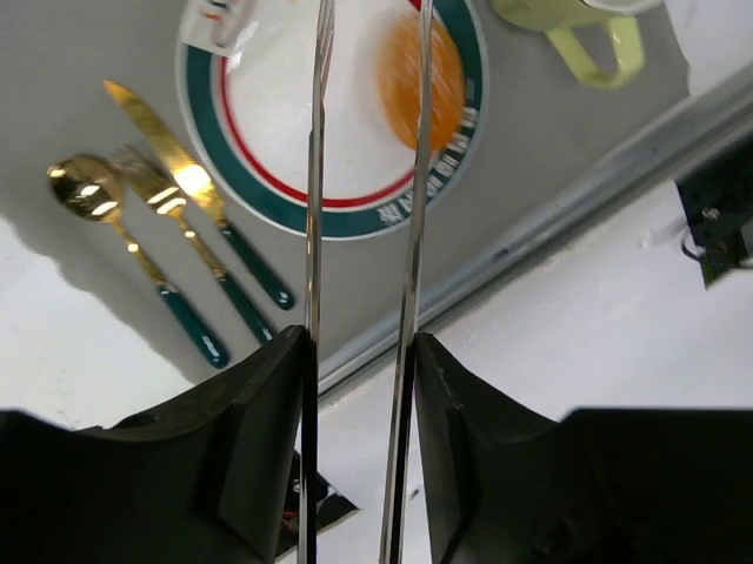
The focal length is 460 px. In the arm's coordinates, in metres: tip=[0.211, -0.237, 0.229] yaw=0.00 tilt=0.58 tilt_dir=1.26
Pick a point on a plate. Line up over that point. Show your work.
Plate: at (244, 94)
Where the gripper would land: (316, 220)
Offset right in the picture ~ -0.044 m
Offset up in the picture ~ 0.084 m
Picture right, in the arm's axes = (cos(yaw), sin(yaw)) = (cos(0.00), sin(0.00)) = (1.000, 0.000)
Picture up, in the arm's axes = (-sin(yaw), cos(yaw)) = (0.000, 1.000)
Move = offset right * picture right + offset up * picture up = -0.044 * (1.000, 0.000) + 0.084 * (0.000, 1.000) = (-0.044, 0.084) m
Target = tip + move = (0.211, -0.237) + (-0.044, 0.084) = (0.167, -0.153) m
Distance to move = sqrt((-0.044)**2 + 0.084**2) = 0.095 m
Lined up to begin with (within 0.02 m)? 0.095 >= 0.02, so no
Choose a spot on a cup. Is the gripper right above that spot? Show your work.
Cup: at (555, 18)
Where the gripper would land: (316, 220)
Offset right in the picture ~ 0.139 m
Offset up in the picture ~ 0.125 m
Picture right, in the arm's axes = (cos(yaw), sin(yaw)) = (cos(0.00), sin(0.00)) = (1.000, 0.000)
Picture up, in the arm's axes = (-sin(yaw), cos(yaw)) = (0.000, 1.000)
Move = offset right * picture right + offset up * picture up = 0.139 * (1.000, 0.000) + 0.125 * (0.000, 1.000) = (0.139, 0.125) m
Target = tip + move = (0.211, -0.237) + (0.139, 0.125) = (0.350, -0.112) m
Distance to move = sqrt(0.139**2 + 0.125**2) = 0.187 m
Lined up (within 0.02 m)? 0.187 >= 0.02, so no
